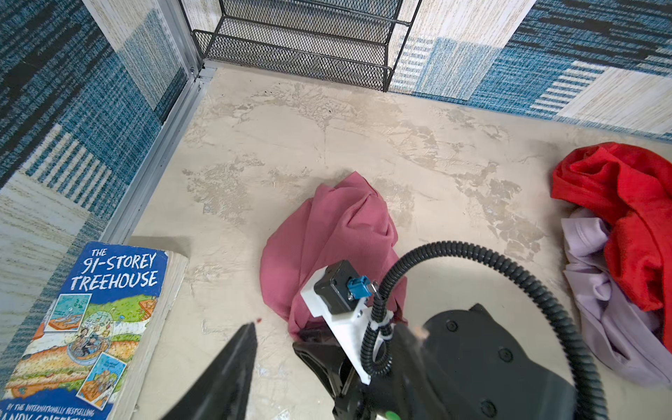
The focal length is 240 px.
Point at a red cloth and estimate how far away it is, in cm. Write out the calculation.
Pixel: (341, 226)
Edges: (265, 302), (386, 205)
Size in the image = sqrt((386 - 265)^2 + (302 - 205)^2) = 155 px
Real size: about 20.4 cm
Distance from the camera = focal length * real size / size in the image = 240 * 20.4 / 155 = 31.6 cm
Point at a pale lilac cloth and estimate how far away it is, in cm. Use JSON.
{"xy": [600, 303], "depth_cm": 34.5}
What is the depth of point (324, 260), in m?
0.292
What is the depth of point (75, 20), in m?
0.306
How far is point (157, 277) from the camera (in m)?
0.289
